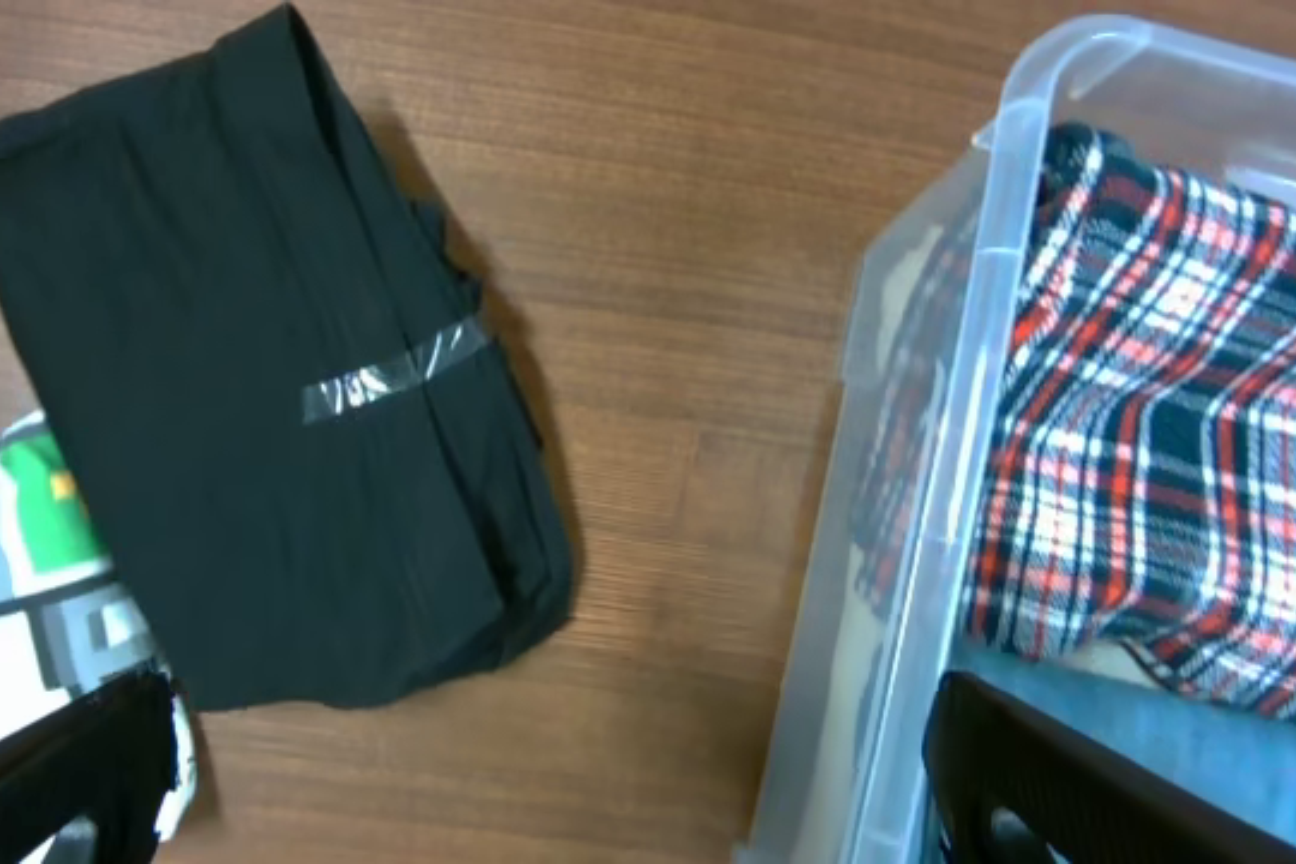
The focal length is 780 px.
1. Find the true width of the black garment. A rough figure will do.
17 centimeters
2. Range to the plaid cloth near 1155,457? A rough figure will do.
27 centimeters
3. Estimate depth: the black garment. A rough figure will do.
29 centimeters
4. Determine the length of the black garment. A rough figure will do.
25 centimeters
5. how far away is the printed cloth near 3,517 from the camera in this shot
A rough figure will do.
29 centimeters
